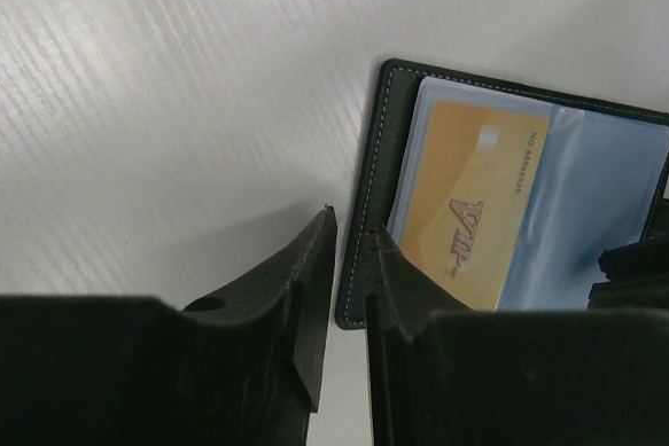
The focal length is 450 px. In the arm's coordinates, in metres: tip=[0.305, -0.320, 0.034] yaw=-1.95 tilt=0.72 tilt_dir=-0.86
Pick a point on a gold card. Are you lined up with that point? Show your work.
Gold card: pixel (481, 153)
Spot straight below the gripper: (331, 217)
Gap right in the picture ~ 0.056 m
Gap up in the picture ~ 0.022 m
Picture right, in the arm's axes = (cos(yaw), sin(yaw)) = (cos(-1.95), sin(-1.95)) = (-0.370, -0.929)
Picture up, in the arm's axes = (-sin(yaw), cos(yaw)) = (0.929, -0.370)
Move = gap right * picture right + gap up * picture up = 0.056 * (-0.370, -0.929) + 0.022 * (0.929, -0.370) = (0.000, -0.060) m
New position = tip + move = (0.305, -0.320) + (0.000, -0.060) = (0.305, -0.380) m
Distance to move = sqrt(0.000**2 + (-0.060)**2) = 0.060 m
Lined up (within 0.02 m)? 0.060 >= 0.02, so no
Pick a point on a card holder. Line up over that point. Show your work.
Card holder: pixel (402, 78)
Spot straight below the gripper: (331, 217)
Gap right in the picture ~ 0.025 m
Gap up in the picture ~ 0.050 m
Picture right, in the arm's axes = (cos(yaw), sin(yaw)) = (cos(-1.95), sin(-1.95)) = (-0.370, -0.929)
Picture up, in the arm's axes = (-sin(yaw), cos(yaw)) = (0.929, -0.370)
Move = gap right * picture right + gap up * picture up = 0.025 * (-0.370, -0.929) + 0.050 * (0.929, -0.370) = (0.037, -0.042) m
New position = tip + move = (0.305, -0.320) + (0.037, -0.042) = (0.342, -0.362) m
Distance to move = sqrt(0.037**2 + (-0.042)**2) = 0.056 m
Lined up to begin with (within 0.02 m)? 0.056 >= 0.02, so no
